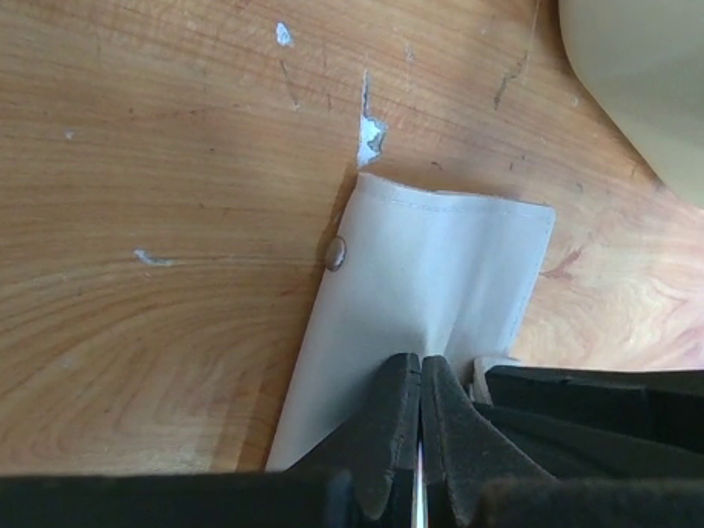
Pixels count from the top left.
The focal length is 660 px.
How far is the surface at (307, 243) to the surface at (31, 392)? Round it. about 0.05 meters
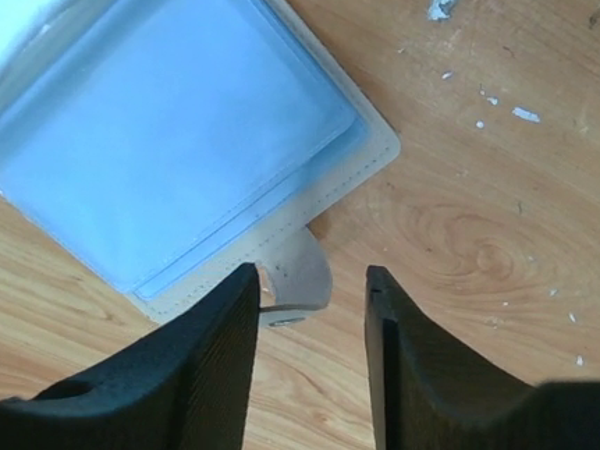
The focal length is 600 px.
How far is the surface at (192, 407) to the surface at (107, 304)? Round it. about 0.14 meters
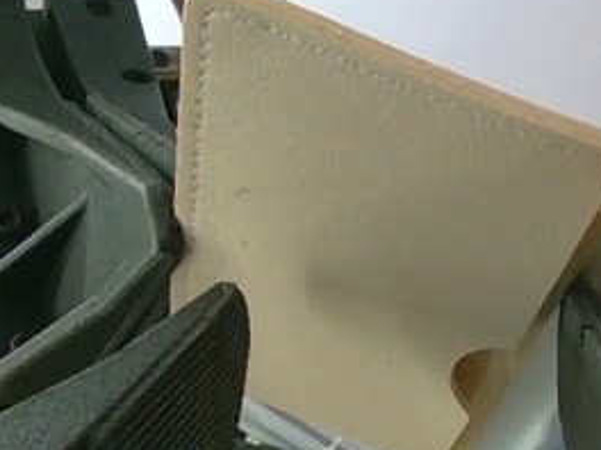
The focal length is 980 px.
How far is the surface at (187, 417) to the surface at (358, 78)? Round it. about 0.05 meters
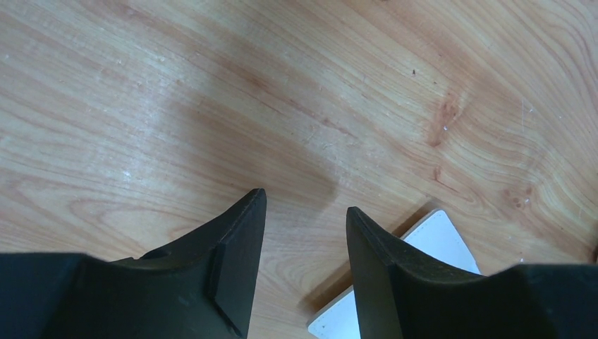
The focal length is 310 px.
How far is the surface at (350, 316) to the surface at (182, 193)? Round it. about 0.13 meters
